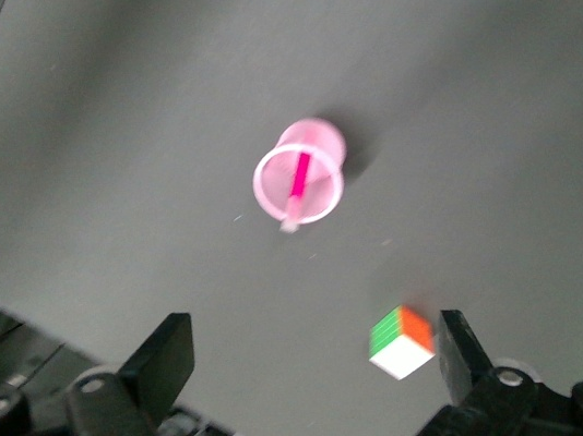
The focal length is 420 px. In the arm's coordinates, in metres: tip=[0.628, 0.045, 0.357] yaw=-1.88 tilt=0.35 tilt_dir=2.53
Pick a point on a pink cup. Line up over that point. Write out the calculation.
Pink cup: at (312, 136)
Where the gripper would land: (366, 105)
Offset right in the image ≈ -0.055 m
Offset up in the image ≈ -0.021 m
Image right, in the arm's axes = (cos(yaw), sin(yaw)) = (cos(-1.88), sin(-1.88)) = (-0.304, -0.953)
Image up, in the arm's axes = (-sin(yaw), cos(yaw)) = (0.953, -0.304)
Move = offset right × image right + offset up × image up = -0.055 × (-0.304, -0.953) + (-0.021) × (0.953, -0.304) = (-0.003, 0.059) m
New position = tip + move = (0.628, 0.045) + (-0.003, 0.059) = (0.625, 0.104) m
Distance to move = √((-0.003)² + 0.059²) = 0.059 m
Lined up before moving (within 0.02 m)? 0.059 ≥ 0.02, so no
